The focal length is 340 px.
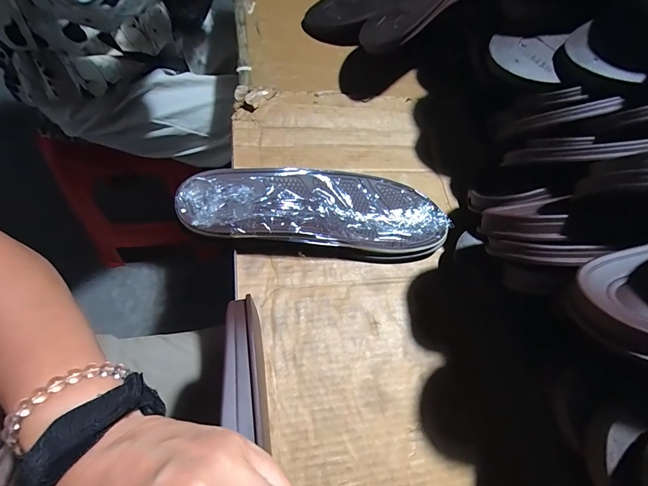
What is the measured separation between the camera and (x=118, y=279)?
3.558 ft

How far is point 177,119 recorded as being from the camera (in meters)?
0.613

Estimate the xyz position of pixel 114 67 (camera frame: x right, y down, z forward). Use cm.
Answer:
(-36.3, -30.5, 58.4)

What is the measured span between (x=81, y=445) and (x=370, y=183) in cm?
32.6

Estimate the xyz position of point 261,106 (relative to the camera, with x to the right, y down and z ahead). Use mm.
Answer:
(-78, -170, 419)

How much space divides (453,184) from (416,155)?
61mm

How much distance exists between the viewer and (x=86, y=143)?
70.9 cm

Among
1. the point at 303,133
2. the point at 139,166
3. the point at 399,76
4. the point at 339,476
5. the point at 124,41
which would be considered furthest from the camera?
the point at 139,166

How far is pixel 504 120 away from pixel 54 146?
35.06 inches

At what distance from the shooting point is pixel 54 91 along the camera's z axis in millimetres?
577

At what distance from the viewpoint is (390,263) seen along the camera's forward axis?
1.174 ft

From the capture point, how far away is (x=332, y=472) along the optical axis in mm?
263

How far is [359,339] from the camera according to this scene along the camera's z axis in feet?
1.025

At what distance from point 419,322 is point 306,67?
0.368 m

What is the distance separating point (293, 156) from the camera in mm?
405

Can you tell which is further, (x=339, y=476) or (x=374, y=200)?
(x=374, y=200)

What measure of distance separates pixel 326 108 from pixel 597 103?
0.921 ft

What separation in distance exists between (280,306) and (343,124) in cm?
25.1

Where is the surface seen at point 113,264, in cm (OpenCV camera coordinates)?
(-67.7, 6.9, 108.3)

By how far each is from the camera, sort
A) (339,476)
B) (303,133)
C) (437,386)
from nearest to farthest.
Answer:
(339,476) → (437,386) → (303,133)

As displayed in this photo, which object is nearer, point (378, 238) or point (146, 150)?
point (378, 238)

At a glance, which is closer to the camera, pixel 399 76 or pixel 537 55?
pixel 537 55

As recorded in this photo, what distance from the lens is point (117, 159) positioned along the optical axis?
2.434 feet
